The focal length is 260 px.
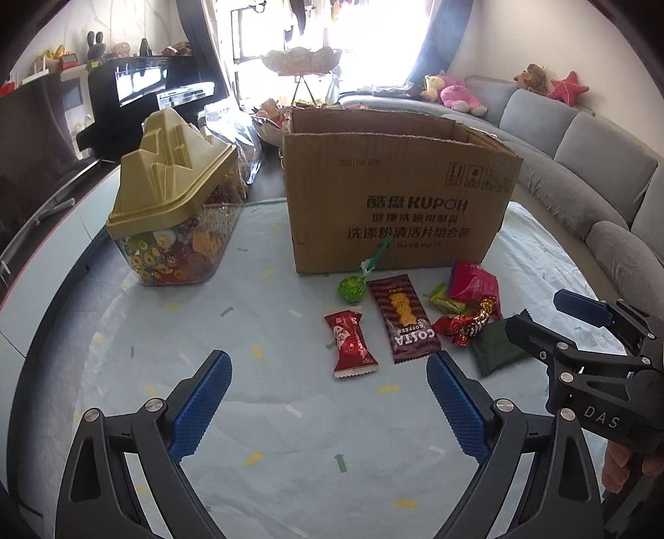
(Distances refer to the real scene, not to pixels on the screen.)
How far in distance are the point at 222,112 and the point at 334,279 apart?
1.445 ft

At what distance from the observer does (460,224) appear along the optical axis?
23.6cm

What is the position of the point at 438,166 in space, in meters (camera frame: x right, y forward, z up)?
(0.093, 0.187, 0.098)

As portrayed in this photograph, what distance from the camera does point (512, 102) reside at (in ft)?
4.060

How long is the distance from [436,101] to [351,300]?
2508 mm

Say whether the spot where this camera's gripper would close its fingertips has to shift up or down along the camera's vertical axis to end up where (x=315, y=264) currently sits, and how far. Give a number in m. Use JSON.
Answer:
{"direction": "up", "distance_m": 0.053}

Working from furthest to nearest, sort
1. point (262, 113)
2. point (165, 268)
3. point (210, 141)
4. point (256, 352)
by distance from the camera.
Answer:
point (262, 113) > point (210, 141) > point (165, 268) > point (256, 352)

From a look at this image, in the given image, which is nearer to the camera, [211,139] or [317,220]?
[317,220]

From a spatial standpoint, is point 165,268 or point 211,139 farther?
point 211,139

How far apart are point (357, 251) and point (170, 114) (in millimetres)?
275

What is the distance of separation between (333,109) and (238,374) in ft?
1.024

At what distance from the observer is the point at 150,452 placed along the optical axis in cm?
4.3

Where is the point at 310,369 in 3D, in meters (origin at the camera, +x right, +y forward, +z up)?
(-0.015, 0.201, -0.071)

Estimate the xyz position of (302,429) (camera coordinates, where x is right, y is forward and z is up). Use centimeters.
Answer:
(-1.9, 16.5, -10.9)

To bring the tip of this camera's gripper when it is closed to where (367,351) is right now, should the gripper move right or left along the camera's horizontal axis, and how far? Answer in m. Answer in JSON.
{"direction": "right", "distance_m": 0.031}

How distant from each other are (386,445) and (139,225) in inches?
11.53

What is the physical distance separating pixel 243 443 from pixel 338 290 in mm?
160

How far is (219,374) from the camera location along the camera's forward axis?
3.73 inches

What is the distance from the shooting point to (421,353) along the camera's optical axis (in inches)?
8.09

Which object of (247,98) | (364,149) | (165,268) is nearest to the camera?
(364,149)

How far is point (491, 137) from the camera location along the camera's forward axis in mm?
220

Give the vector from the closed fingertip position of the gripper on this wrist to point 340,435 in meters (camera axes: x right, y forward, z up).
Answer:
(0.009, 0.031, -0.077)

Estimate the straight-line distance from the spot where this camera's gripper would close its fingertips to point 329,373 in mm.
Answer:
78

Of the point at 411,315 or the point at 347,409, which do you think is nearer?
the point at 347,409

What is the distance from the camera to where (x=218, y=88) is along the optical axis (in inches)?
68.51

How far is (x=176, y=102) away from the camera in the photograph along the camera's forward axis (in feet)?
3.761

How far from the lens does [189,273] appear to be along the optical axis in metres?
0.258
